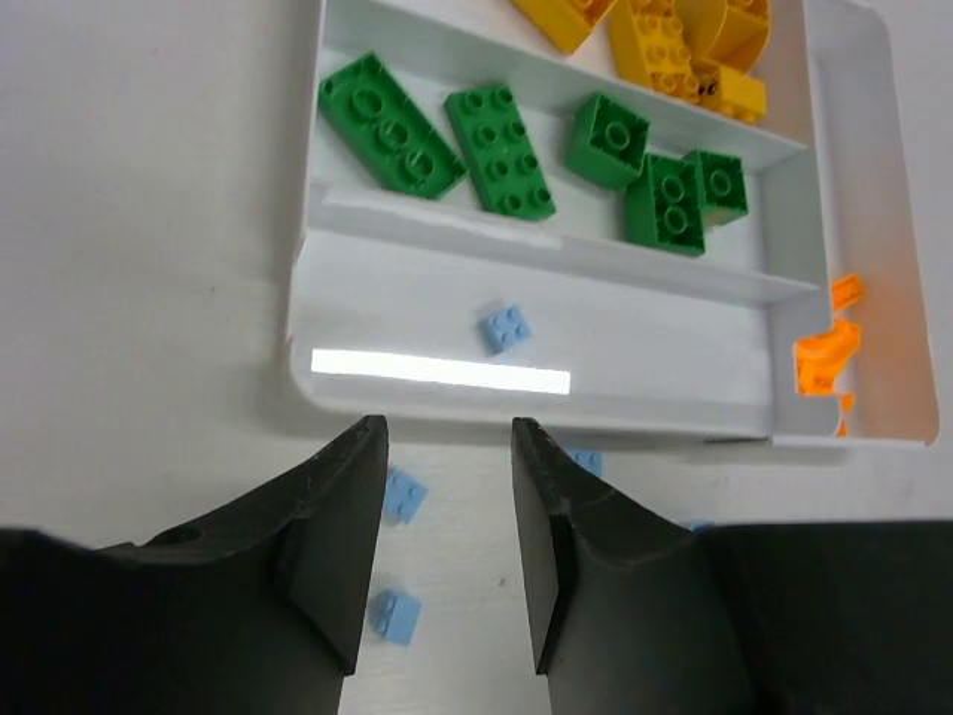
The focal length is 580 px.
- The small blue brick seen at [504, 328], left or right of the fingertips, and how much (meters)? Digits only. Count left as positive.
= -0.016
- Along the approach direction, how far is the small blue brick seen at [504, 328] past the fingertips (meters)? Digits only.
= 0.085
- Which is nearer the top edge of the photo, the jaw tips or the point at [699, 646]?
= the jaw tips
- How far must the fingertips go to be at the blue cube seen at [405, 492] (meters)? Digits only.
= 0.081
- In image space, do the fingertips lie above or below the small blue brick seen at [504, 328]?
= below
